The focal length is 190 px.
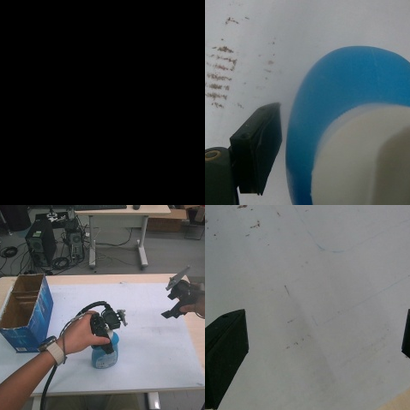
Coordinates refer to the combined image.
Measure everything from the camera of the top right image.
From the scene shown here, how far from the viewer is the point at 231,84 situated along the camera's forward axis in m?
0.23

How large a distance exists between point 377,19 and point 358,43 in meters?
0.04

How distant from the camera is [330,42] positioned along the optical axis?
216 mm

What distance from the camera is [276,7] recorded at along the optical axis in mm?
216

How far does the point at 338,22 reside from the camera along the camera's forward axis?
0.21m

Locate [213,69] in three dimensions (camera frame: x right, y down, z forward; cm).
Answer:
(-11.0, -3.9, 22.6)

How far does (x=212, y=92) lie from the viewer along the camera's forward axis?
229 millimetres

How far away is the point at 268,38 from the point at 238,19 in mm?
40

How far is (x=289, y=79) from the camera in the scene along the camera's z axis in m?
0.22

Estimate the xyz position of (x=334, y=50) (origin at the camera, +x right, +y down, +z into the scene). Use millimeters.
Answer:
(32, -60, 215)

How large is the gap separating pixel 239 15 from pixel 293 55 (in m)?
0.08

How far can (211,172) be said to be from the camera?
0.205 feet

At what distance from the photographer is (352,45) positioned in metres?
0.21

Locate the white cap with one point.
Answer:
(400, 157)

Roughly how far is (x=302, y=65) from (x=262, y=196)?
17.0 centimetres
